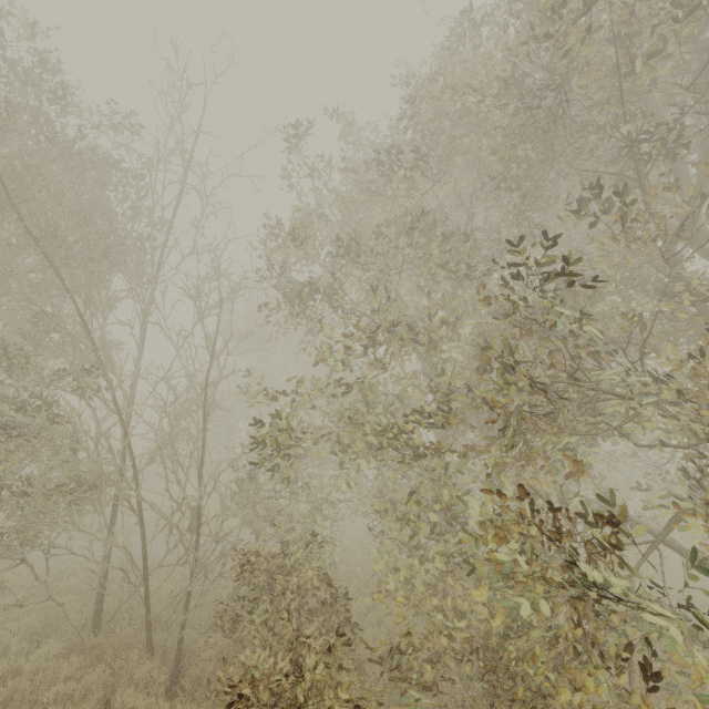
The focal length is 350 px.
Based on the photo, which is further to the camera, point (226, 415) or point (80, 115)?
point (226, 415)

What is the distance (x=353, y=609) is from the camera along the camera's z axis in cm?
927

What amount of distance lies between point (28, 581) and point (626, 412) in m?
14.2

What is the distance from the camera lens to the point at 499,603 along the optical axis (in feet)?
10.6

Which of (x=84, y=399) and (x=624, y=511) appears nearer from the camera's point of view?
(x=624, y=511)

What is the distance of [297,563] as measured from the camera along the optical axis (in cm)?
668

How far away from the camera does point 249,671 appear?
3.97 metres

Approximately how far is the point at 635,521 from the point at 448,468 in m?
4.85

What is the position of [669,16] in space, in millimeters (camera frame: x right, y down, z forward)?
(4758, -5109, 5352)

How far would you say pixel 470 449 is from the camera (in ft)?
16.7

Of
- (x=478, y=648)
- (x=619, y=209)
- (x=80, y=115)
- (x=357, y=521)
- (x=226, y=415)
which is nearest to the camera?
(x=619, y=209)

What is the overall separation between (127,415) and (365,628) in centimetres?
781

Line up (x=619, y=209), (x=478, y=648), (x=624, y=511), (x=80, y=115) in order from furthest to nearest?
1. (x=80, y=115)
2. (x=478, y=648)
3. (x=619, y=209)
4. (x=624, y=511)

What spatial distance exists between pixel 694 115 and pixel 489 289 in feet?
15.5

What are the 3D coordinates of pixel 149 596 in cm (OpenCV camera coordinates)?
(-382, 450, 660)

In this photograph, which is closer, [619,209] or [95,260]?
[619,209]

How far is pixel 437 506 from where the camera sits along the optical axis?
16.8 ft

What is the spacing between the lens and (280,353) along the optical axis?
81.6ft

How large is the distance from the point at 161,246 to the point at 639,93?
1001 cm

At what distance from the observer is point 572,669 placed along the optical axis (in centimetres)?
295

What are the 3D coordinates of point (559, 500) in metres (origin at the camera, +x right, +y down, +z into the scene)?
(2.61, 1.85, 4.51)

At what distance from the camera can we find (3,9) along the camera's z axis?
285 inches

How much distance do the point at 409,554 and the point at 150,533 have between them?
41.6ft
